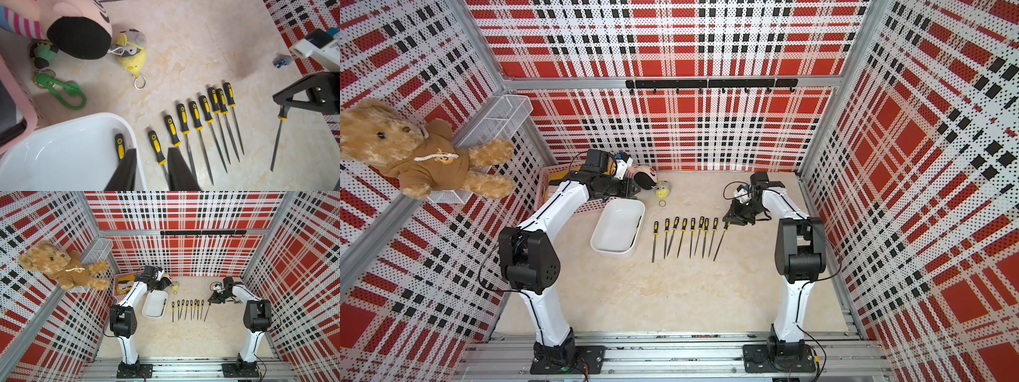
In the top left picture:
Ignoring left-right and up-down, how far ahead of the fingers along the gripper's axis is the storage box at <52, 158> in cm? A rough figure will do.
8
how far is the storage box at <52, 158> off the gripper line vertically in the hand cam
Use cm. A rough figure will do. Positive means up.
-12
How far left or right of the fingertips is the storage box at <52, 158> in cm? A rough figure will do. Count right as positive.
-16
